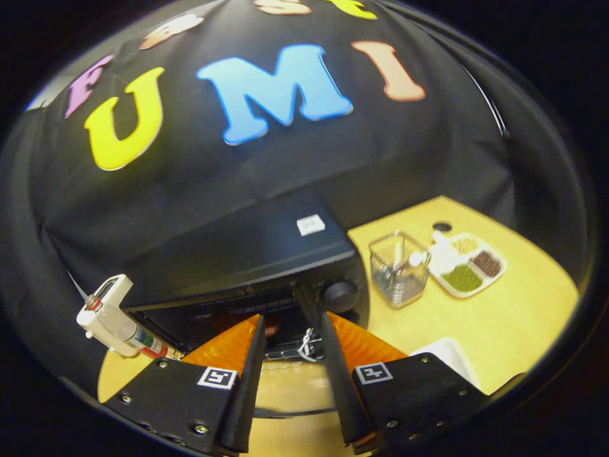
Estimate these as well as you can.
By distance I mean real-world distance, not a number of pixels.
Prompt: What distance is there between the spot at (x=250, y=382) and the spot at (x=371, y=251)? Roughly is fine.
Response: Somewhere around 0.31 metres.

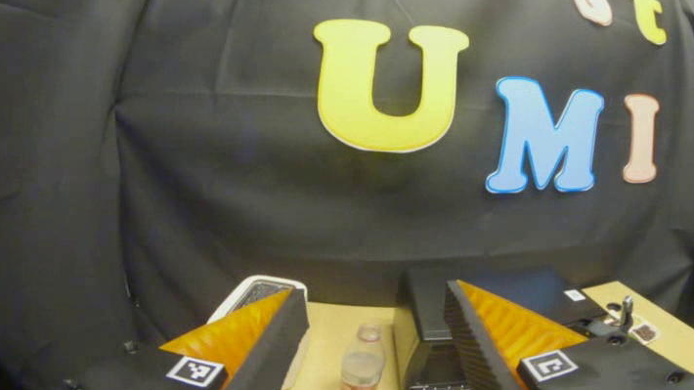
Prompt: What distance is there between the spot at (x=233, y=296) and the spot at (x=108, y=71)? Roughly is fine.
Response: Somewhere around 0.69 metres.

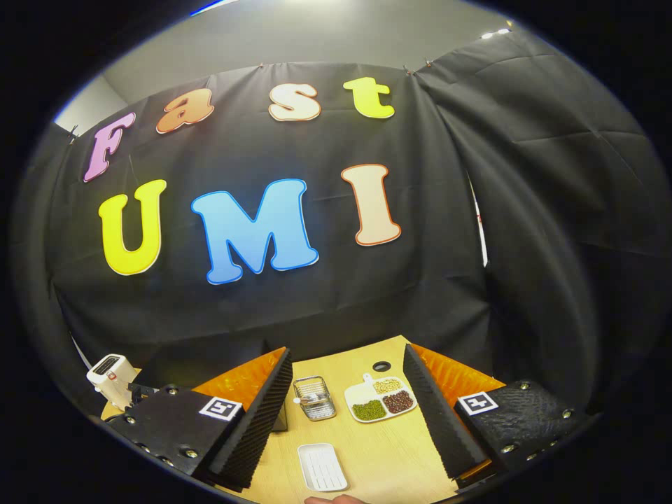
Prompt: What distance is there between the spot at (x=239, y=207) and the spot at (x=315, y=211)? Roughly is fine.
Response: Somewhere around 0.23 metres.

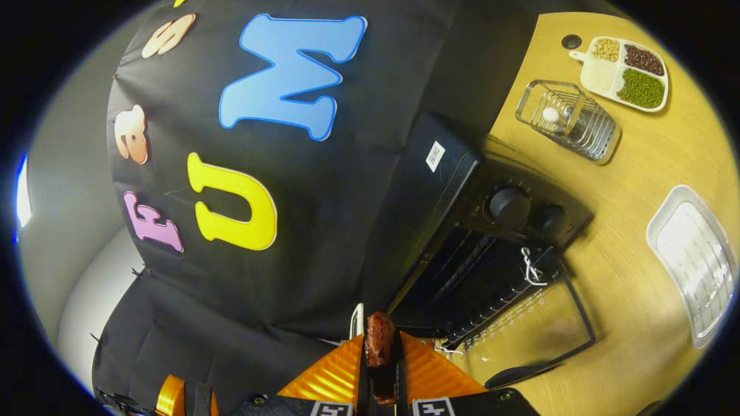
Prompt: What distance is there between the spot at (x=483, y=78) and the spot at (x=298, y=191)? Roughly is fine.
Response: Somewhere around 0.51 metres.

